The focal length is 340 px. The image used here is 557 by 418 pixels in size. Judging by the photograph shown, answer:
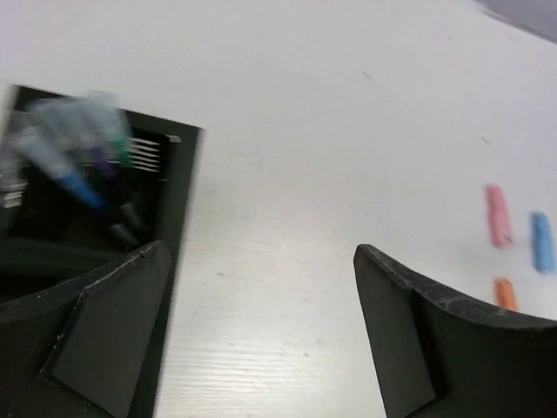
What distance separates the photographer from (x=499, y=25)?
546mm

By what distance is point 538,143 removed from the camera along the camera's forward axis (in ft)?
1.730

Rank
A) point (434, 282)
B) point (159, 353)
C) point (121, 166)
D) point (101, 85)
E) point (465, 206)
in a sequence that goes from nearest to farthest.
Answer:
point (434, 282), point (159, 353), point (121, 166), point (101, 85), point (465, 206)

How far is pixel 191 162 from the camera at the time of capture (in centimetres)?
21.4

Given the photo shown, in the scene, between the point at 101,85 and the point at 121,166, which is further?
the point at 101,85

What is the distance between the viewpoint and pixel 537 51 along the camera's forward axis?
1.857ft

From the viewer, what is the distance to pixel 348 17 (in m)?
0.446

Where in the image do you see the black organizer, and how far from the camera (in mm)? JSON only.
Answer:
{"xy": [178, 200], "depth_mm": 207}

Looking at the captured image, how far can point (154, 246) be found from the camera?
5.45 inches

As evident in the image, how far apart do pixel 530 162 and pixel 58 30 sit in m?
0.636

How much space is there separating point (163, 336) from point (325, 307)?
21.6cm

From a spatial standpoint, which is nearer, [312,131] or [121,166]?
[121,166]

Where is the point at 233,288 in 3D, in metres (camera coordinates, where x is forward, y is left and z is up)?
(0.339, 0.038, -0.076)

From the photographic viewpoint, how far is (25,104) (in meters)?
0.188

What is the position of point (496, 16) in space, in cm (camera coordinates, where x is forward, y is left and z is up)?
(55.2, -36.7, 31.9)

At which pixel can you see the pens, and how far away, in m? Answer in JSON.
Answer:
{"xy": [83, 186], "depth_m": 0.210}

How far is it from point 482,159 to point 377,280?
0.459 meters

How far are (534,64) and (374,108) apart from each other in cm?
34.6

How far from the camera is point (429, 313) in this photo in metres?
0.078
